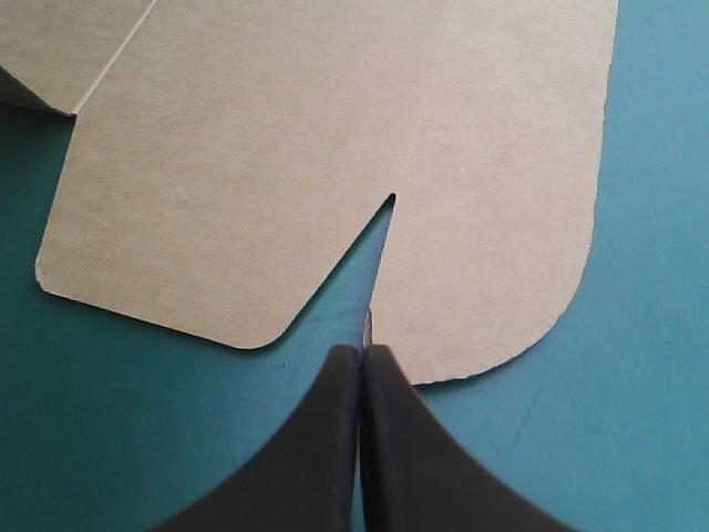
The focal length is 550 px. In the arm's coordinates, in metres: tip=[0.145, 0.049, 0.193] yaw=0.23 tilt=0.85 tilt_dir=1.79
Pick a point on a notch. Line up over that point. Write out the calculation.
Notch: at (388, 204)
Going straight down, the gripper lands at: (349, 450)
Offset right in the image ≈ 0.017 m
Offset up in the image ≈ 0.115 m
Image right, in the arm's axes = (cos(yaw), sin(yaw)) = (cos(0.23), sin(0.23)) = (0.974, 0.228)
Image up, in the arm's axes = (-sin(yaw), cos(yaw)) = (-0.228, 0.974)
Move = offset right × image right + offset up × image up = 0.017 × (0.974, 0.228) + 0.115 × (-0.228, 0.974) = (-0.010, 0.116) m
Target = tip + move = (0.145, 0.049) + (-0.010, 0.116) = (0.135, 0.165) m
Length of the move = √((-0.010)² + 0.116²) = 0.116 m
Lined up to begin with (within 0.02 m)? 0.116 ≥ 0.02, so no
